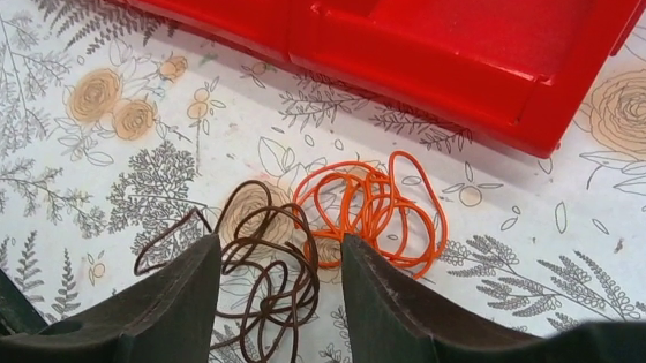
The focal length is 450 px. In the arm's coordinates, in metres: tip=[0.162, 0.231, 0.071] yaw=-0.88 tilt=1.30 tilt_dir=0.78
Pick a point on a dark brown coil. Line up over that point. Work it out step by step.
Dark brown coil: at (287, 304)
Going straight down, the gripper lands at: (314, 275)
Offset right in the image ~ -0.016 m
Offset up in the image ~ -0.009 m
Image right, in the arm's axes = (cos(yaw), sin(yaw)) = (cos(-0.88), sin(-0.88)) = (0.637, -0.771)
Image up, in the arm's axes = (-sin(yaw), cos(yaw)) = (0.771, 0.637)
Move = offset right * image right + offset up * image up = -0.016 * (0.637, -0.771) + (-0.009) * (0.771, 0.637) = (-0.017, 0.007) m
Target = tip + move = (0.162, 0.231) + (-0.017, 0.007) = (0.145, 0.238) m
Distance to move = sqrt((-0.017)**2 + 0.007**2) = 0.018 m
Lined up already (within 0.02 m)? 0.018 < 0.02, so yes
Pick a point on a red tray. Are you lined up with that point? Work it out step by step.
Red tray: at (482, 16)
Going straight down, the gripper lands at: (314, 275)
Offset right in the image ~ 0.086 m
Offset up in the image ~ 0.122 m
Image right, in the arm's axes = (cos(yaw), sin(yaw)) = (cos(-0.88), sin(-0.88)) = (0.637, -0.771)
Image up, in the arm's axes = (-sin(yaw), cos(yaw)) = (0.771, 0.637)
Move = offset right * image right + offset up * image up = 0.086 * (0.637, -0.771) + 0.122 * (0.771, 0.637) = (0.149, 0.011) m
Target = tip + move = (0.162, 0.231) + (0.149, 0.011) = (0.311, 0.242) m
Distance to move = sqrt(0.149**2 + 0.011**2) = 0.149 m
Lined up (within 0.02 m)? 0.149 >= 0.02, so no
